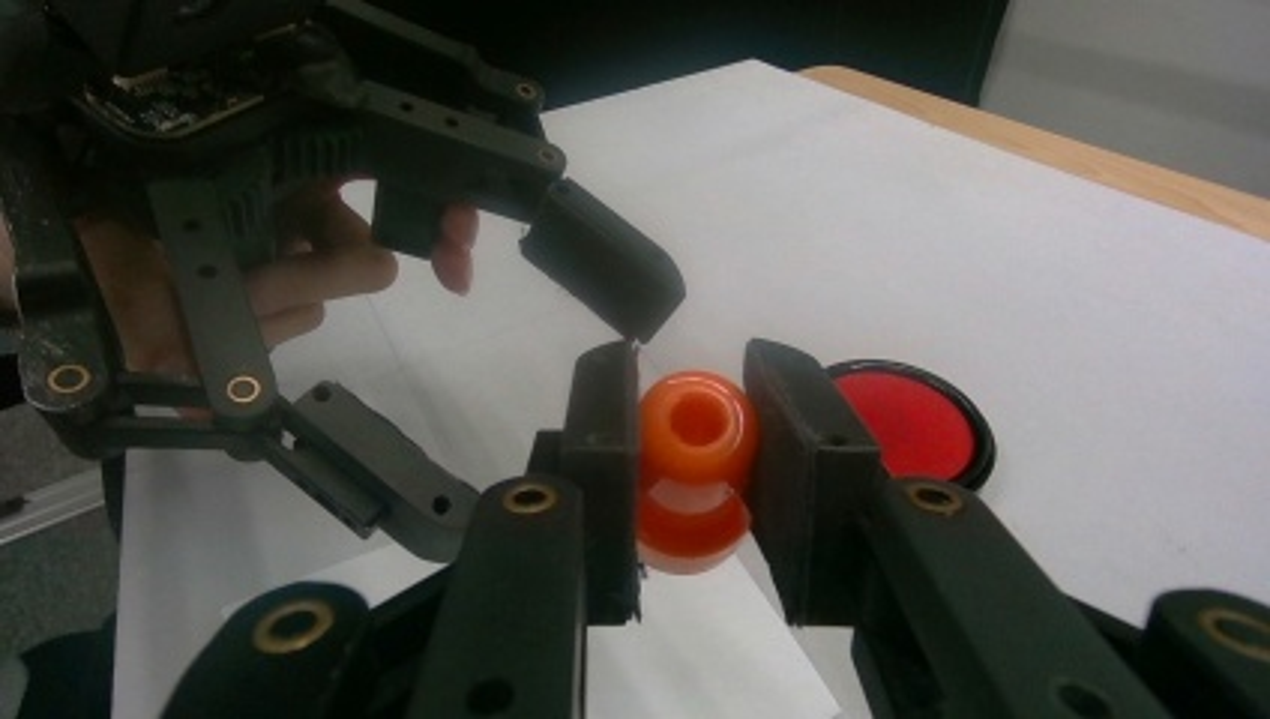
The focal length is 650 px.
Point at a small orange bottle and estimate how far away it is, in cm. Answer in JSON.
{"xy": [699, 423], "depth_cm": 9.4}
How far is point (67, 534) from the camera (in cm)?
111.3
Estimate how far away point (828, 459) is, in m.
0.073
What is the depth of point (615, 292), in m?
0.150
